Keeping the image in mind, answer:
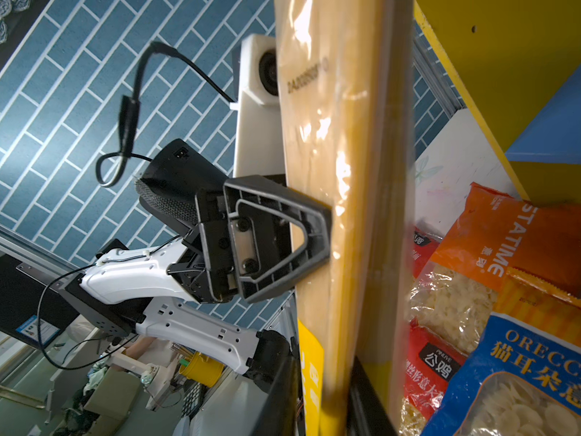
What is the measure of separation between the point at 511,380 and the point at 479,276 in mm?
120

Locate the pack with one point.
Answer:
[339, 151]

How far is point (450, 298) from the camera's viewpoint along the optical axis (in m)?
0.320

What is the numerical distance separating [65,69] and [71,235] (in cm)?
35.1

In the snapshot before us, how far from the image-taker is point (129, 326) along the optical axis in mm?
396

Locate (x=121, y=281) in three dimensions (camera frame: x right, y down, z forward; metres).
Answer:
(-0.206, 0.074, 0.326)

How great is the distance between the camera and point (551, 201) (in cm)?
28.4

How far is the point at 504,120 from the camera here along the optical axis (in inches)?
10.22

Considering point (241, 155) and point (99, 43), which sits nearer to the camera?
point (241, 155)

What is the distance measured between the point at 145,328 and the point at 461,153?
2.326 ft

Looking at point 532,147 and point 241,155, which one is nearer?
point 241,155

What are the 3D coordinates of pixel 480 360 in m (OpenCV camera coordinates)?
(0.196, 0.138, 0.229)

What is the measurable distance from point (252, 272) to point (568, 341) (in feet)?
0.927

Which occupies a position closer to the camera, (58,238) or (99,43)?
(99,43)

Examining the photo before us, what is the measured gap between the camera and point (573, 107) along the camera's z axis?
0.766 feet

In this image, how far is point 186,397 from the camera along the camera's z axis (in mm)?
911

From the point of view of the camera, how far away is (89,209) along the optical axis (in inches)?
26.05

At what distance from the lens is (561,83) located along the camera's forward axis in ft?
0.845
